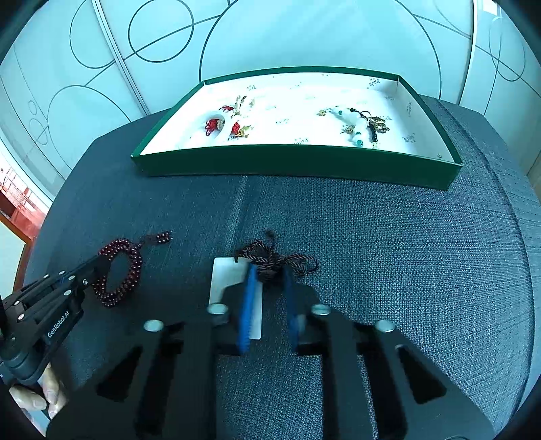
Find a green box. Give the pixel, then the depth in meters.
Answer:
(298, 162), 0.158 meters

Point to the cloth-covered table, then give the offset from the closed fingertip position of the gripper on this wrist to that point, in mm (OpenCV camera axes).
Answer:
[406, 254], offset (92, -12, -9)

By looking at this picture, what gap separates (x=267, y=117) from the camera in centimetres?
23.5

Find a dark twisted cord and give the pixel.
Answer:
(277, 259)

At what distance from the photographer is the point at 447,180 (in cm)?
13.0

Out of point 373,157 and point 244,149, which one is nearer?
point 373,157

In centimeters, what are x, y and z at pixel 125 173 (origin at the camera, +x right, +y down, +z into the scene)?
(-20.3, -6.4, 23.4)

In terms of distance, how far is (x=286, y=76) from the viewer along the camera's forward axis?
0.874ft

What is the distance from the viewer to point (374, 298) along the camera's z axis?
0.110 meters

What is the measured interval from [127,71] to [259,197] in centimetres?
43.3

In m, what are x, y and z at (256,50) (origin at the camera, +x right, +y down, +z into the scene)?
(-0.025, -0.289, 0.272)

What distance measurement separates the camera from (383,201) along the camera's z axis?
0.480 feet

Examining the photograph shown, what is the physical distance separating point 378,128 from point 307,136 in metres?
0.081

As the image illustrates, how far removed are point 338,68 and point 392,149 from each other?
0.169 meters

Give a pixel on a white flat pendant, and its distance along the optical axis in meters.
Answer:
(230,278), 0.129 meters

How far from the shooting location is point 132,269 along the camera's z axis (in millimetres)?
144

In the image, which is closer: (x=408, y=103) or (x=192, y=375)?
(x=192, y=375)

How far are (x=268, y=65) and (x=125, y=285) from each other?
381 mm

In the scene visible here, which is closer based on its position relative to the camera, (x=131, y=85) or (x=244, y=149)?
(x=244, y=149)

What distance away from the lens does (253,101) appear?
266 mm

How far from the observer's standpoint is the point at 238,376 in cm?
9.7
